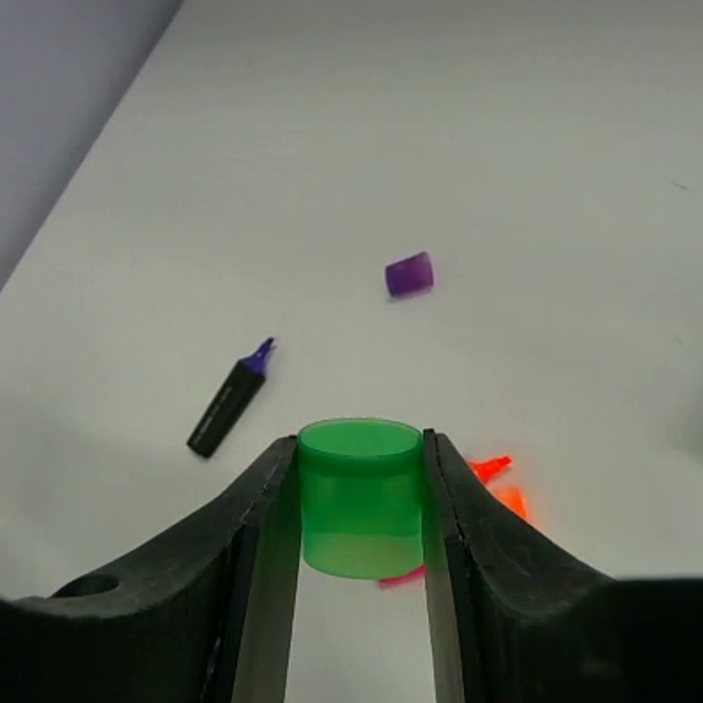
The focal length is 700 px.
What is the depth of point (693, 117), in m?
0.448
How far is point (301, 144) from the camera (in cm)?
61.3
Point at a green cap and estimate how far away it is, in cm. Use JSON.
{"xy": [358, 463], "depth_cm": 13.1}
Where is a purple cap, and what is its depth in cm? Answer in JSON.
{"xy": [409, 277], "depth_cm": 48.0}
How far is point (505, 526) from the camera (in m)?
0.093
